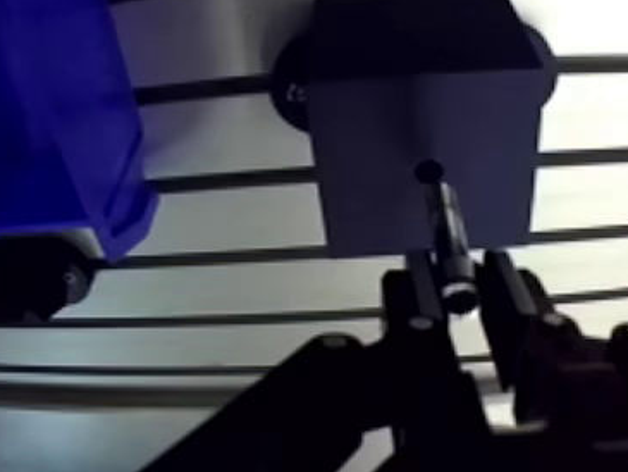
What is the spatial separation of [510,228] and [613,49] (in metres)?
0.10

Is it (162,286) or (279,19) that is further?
(162,286)

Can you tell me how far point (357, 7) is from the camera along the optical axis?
233 millimetres

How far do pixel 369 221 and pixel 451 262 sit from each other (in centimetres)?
6.1

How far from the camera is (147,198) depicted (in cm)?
28.9

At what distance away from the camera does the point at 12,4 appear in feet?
0.57

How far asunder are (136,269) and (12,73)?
5.13 inches

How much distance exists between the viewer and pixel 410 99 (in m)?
0.20

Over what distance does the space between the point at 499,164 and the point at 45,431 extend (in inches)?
16.15

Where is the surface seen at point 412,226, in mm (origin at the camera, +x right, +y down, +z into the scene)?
(35, -3, 232)

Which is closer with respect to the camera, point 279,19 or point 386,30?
point 386,30

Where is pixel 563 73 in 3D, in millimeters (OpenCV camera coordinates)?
(107, -70, 265)

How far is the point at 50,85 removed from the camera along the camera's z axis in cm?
20.0

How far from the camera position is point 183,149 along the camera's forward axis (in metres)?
0.30

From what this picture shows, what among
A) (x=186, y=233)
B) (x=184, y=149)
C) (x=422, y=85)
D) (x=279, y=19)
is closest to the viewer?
(x=422, y=85)

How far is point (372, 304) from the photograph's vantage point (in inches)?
14.35

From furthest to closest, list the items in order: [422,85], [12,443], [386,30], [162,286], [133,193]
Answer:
[12,443] > [162,286] > [133,193] > [386,30] > [422,85]

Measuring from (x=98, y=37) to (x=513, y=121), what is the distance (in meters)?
0.16

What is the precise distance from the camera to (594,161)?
29.4 cm

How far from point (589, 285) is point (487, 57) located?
0.20 m

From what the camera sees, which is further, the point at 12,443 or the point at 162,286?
the point at 12,443

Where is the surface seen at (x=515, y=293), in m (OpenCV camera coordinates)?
(0.047, 0.014, 0.149)

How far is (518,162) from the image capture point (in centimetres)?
21.1
